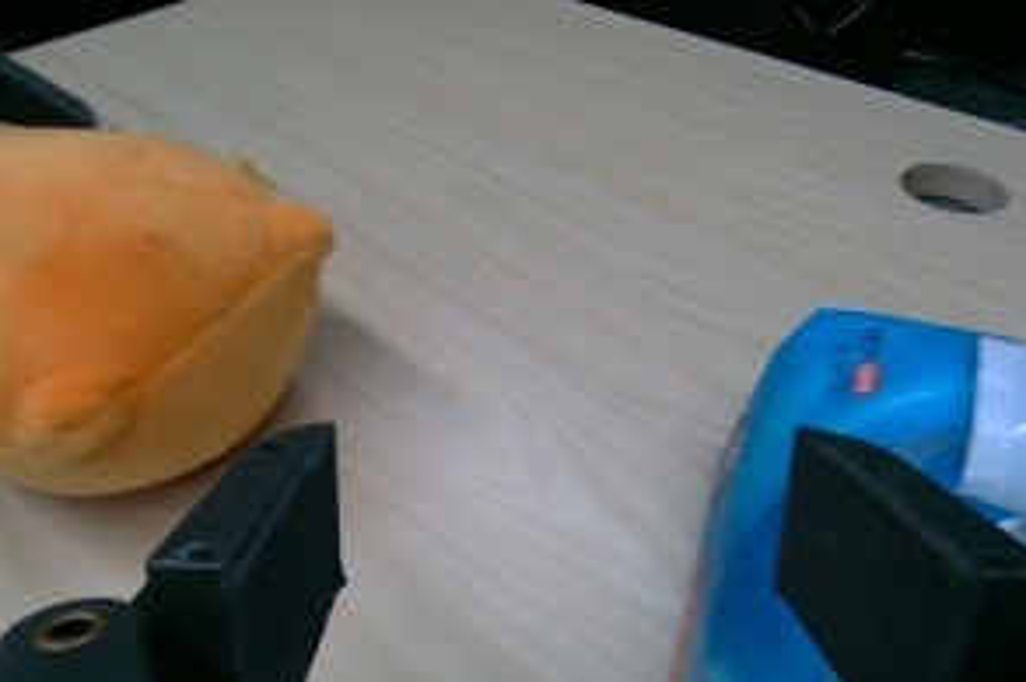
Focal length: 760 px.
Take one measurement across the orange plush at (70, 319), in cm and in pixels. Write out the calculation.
Real span ≈ 10.3 cm
Edges: (35, 488), (109, 135)
Apparent span = √((109 − 35)² + (488 − 135)²) = 361 px
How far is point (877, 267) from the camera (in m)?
0.330
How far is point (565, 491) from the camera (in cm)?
25.0
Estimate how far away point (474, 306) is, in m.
0.320
